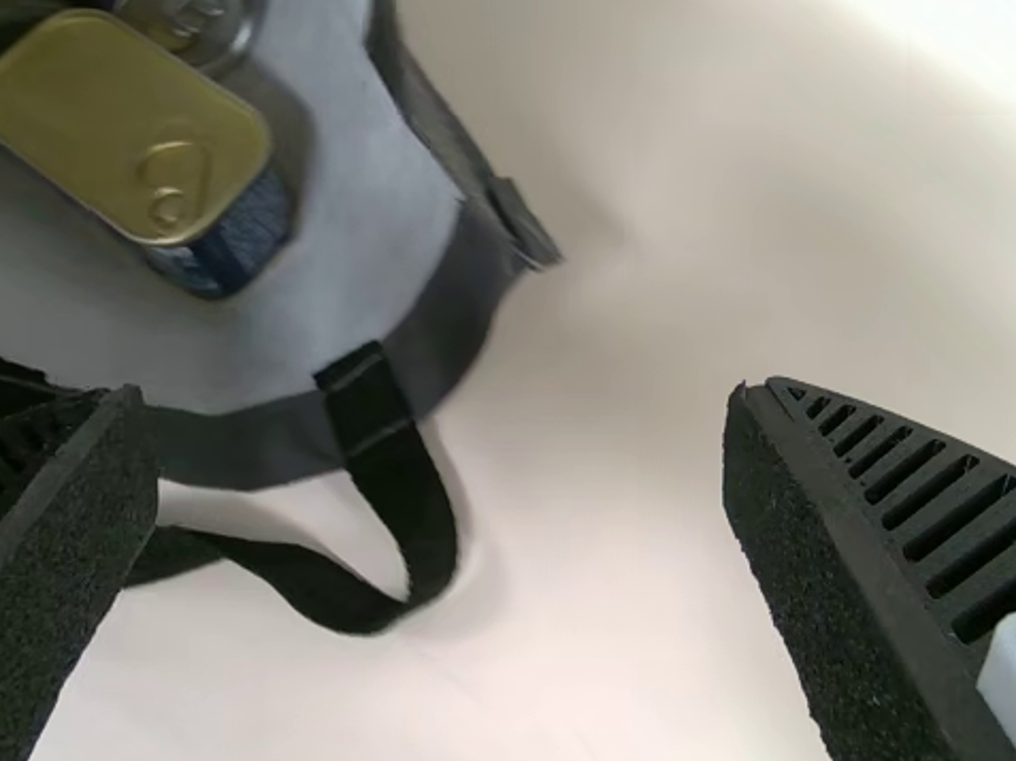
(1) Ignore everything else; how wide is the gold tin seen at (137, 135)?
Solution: 2.2 inches.
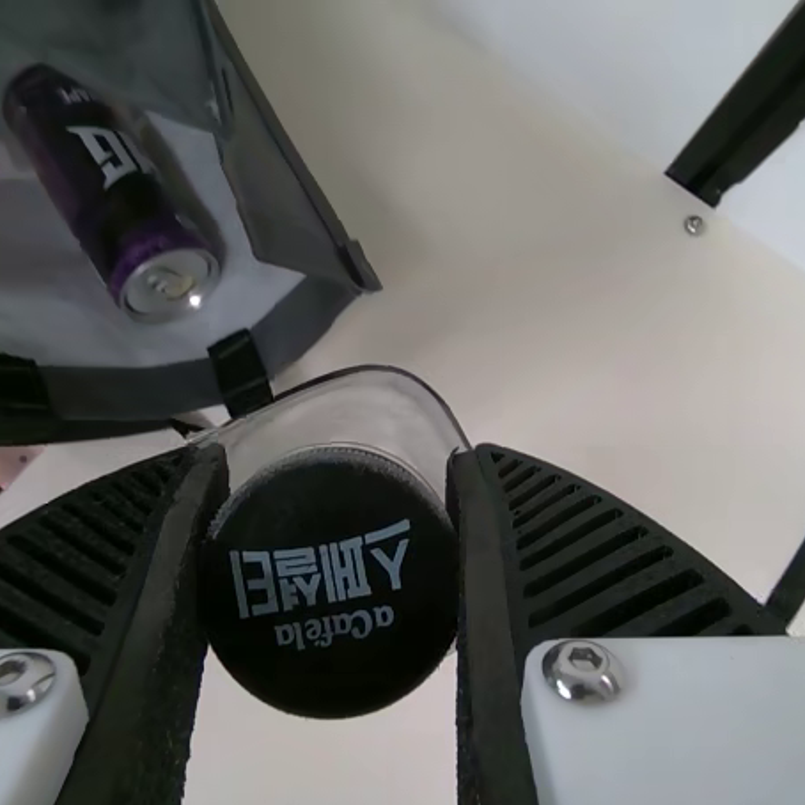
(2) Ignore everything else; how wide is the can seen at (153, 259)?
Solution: 2.1 inches.
